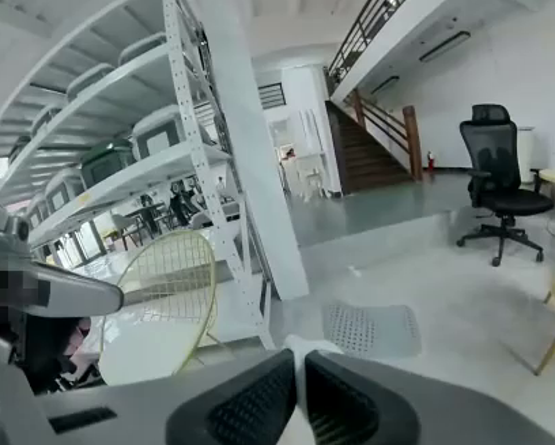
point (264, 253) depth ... 129.5 cm
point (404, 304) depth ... 94.8 cm
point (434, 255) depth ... 130.0 cm
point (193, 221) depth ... 169.1 cm
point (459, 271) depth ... 102.4 cm
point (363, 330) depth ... 86.4 cm
